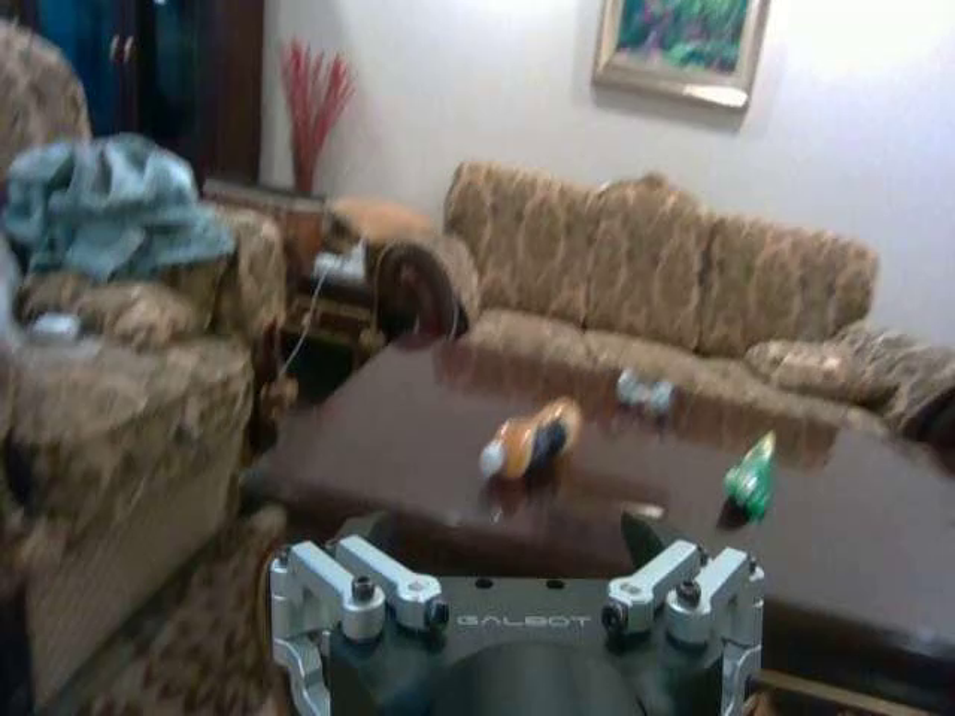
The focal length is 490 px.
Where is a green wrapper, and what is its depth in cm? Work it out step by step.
Location: (749, 478)
Edge pixels: (726, 475), (772, 479)
Size in pixels = √((772 − 726)² + (479 − 475)²) = 46 px
True size ≈ 7.6 cm
Depth = focal length × true size / size in pixels = 490 × 7.6 / 46 = 81.0 cm
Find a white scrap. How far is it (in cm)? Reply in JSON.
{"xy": [645, 391], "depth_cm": 118.4}
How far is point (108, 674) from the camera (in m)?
0.999
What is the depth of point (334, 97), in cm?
264.0
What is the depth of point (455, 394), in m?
1.041
